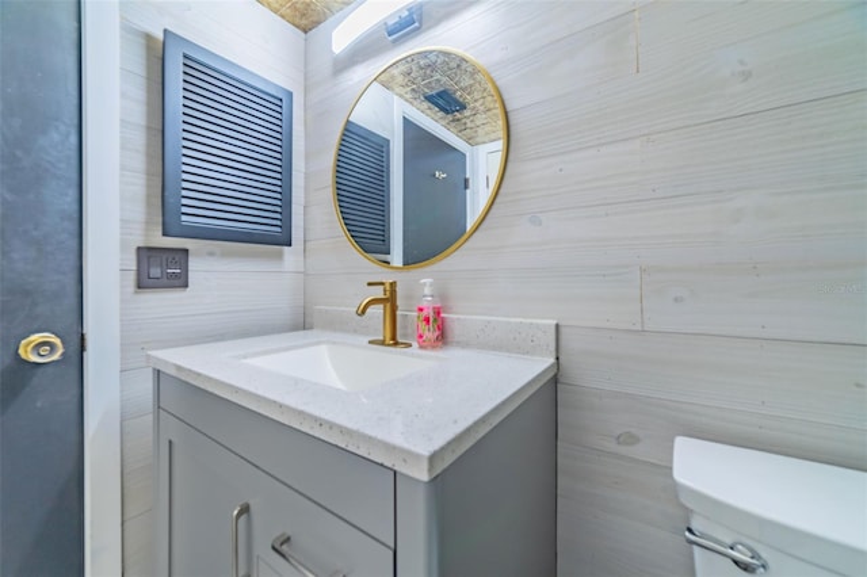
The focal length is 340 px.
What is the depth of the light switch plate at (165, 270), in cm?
95.7
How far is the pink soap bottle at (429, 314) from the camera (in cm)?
90.3
